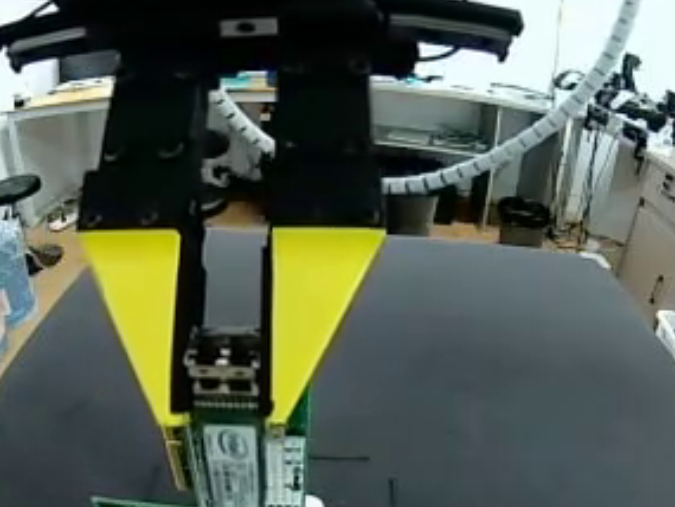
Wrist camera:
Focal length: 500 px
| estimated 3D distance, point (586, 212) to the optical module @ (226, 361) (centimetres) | 256.0 |
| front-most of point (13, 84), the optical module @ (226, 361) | optical module @ (226, 361) |
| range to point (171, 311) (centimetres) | 10.4 |
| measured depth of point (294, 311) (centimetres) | 10.7 |
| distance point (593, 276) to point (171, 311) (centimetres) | 63.5 |
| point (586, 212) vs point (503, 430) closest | point (503, 430) |
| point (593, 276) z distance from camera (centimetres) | 61.2 |
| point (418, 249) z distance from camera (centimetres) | 62.5 |
